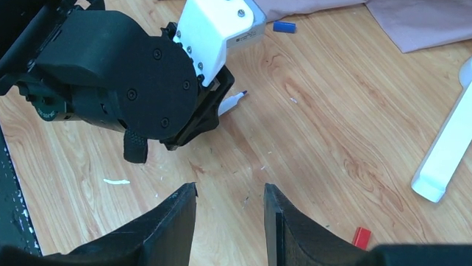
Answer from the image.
Can you tell how far the pink cloth at (431, 10) is from the camera (cm)? Format: JSON -> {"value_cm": 41.9}
Compute the distance from the fingertips to the white pen. (in cm) Format: JSON -> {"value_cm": 27.0}
Relative to my gripper, is the pink cloth at (431, 10) on the left or the right? Format: JSON -> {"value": "right"}
